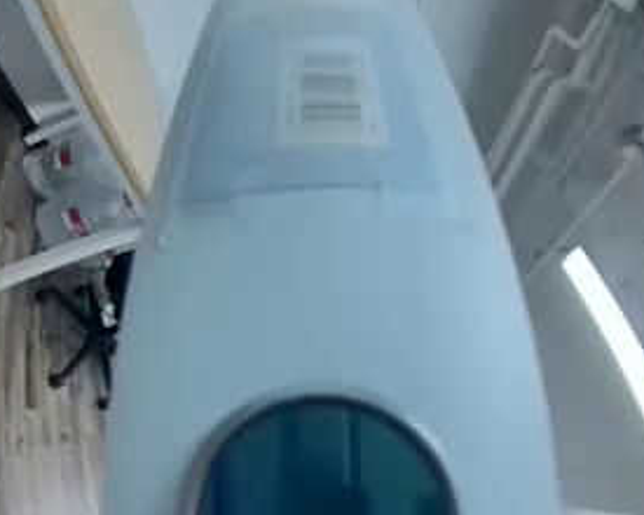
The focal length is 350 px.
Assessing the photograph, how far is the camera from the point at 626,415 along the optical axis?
7.832 feet

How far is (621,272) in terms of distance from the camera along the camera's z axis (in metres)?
2.254

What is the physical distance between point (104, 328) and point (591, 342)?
3.900 meters

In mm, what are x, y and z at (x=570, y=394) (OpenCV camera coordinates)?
(2588, 1311, 3035)

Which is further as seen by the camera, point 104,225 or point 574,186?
point 574,186

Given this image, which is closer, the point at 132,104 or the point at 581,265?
the point at 132,104

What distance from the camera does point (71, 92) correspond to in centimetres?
74.4

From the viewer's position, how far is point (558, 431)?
3.119m

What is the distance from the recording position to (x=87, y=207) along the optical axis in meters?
1.582

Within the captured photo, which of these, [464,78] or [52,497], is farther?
[464,78]

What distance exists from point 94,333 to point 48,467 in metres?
0.668

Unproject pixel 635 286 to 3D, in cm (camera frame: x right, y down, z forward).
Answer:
(230.9, 11.4, 213.0)

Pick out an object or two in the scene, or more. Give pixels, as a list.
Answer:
- table (83, 10)
- small label (326, 92)

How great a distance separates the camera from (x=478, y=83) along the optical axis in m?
2.421

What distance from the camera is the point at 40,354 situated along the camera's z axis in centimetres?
124.1

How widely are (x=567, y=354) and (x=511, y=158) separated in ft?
7.117

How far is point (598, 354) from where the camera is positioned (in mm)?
2757

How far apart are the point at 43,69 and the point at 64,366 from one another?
1.444 metres
